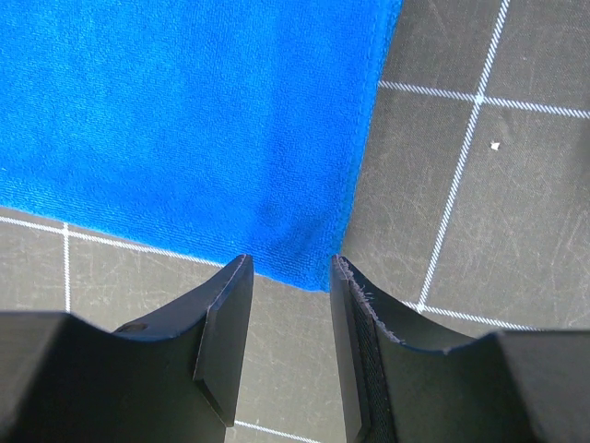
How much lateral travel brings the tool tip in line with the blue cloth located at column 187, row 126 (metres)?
It's 0.051 m left.
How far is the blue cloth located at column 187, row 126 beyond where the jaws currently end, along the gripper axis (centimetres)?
Roughly 6.6 cm.
